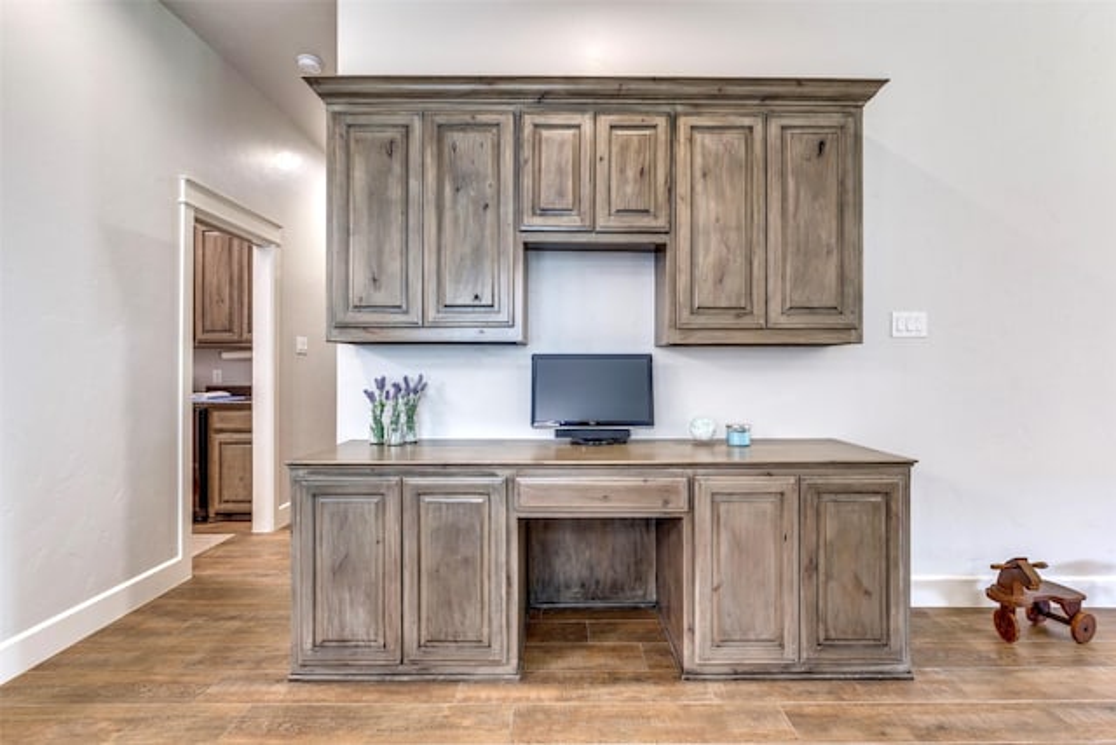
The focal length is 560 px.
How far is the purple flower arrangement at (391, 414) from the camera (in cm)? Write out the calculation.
Edge pixels: (382, 375), (382, 445)
True span: about 31.3 cm
Span in the image = 445 - 375 = 70 px
Depth = focal length * true span / span in the image = 560 * 31.3 / 70 = 250.4 cm
